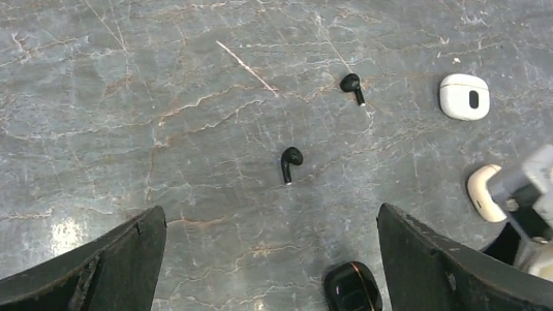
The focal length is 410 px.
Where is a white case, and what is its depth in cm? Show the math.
Position in the image: (464, 96)
Endpoints: (464, 74), (464, 120)
Size in the image = 120 - 74 = 46 px
Actual size ≈ 4.5 cm
Distance from the camera = focal length * actual size / size in the image = 410 * 4.5 / 46 = 40.1 cm
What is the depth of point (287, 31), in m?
0.37
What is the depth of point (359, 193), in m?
0.36
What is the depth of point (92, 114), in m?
0.30
